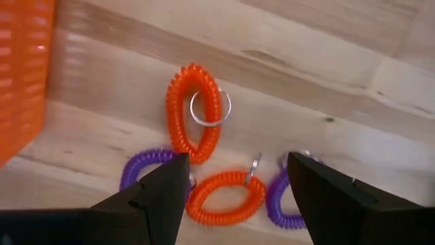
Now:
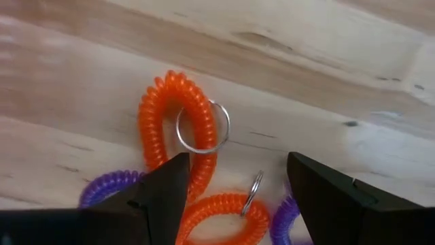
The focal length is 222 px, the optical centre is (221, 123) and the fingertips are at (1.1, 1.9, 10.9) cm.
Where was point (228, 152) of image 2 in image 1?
[234, 137]
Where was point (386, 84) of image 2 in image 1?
[355, 90]
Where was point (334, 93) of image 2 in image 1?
[316, 96]
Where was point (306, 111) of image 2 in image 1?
[295, 109]
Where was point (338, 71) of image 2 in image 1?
[319, 79]
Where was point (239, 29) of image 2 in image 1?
[247, 48]
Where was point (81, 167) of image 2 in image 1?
[124, 146]
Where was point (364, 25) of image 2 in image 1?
[339, 47]
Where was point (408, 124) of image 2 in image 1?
[373, 120]
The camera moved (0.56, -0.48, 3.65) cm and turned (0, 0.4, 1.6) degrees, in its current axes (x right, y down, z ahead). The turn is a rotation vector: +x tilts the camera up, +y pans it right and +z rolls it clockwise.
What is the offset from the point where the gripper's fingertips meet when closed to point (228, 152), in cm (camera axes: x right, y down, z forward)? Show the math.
In image 1: (234, 137)
Lens distortion: small
Corrected for the turn = (234, 137) rotated by (0, -0.4, -1.6) degrees = (233, 137)
Disparity in y = 137 - 152 = -15 px
Pixels from centre = 137 - 123 = 14 px
Depth = (focal length · move down - pixels from centre · move ahead) / disparity = (222 · (-0.48) - 14 · 3.65) / (-15) = (-106.56 - 51.1) / (-15) = -157.66 / (-15) = 10.5 cm
Right of the camera = (x - centre x) · depth / focal length = (228 - 221) · 10.5 / 222 = 0.3 cm
Down from the camera = (y - centre y) · depth / focal length = (152 - 123) · 10.5 / 222 = 1.4 cm
From the fingertips = (right, down, depth) - fingertips = (0.3, 1.4, 10.5) - (1.1, 1.9, 10.9) = (-0.8, -0.5, -0.4) cm
Is that point where the fingertips would close? yes
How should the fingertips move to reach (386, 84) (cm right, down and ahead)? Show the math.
In image 1: (355, 90)
Lens distortion: small
Corrected for the turn = (355, 90) rotated by (0, -0.4, -1.6) degrees = (352, 86)
Disparity in x = 352 - 386 = -34 px
Pixels from centre = 352 - 221 = 131 px
Depth = (focal length · move right - pixels from centre · move ahead) / disparity = (222 · 0.56 - 131 · 3.65) / (-34) = (124.32 - 478.15) / (-34) = -353.83 / (-34) = 10.4 cm
Right of the camera = (x - centre x) · depth / focal length = (386 - 221) · 10.4 / 222 = 7.7 cm
Down from the camera = (y - centre y) · depth / focal length = (84 - 123) · 10.4 / 222 = -1.8 cm
From the fingertips = (right, down, depth) - fingertips = (7.7, -1.8, 10.4) - (1.1, 1.9, 10.9) = (6.6, -3.7, -0.5) cm
Is that point where the fingertips would close? no
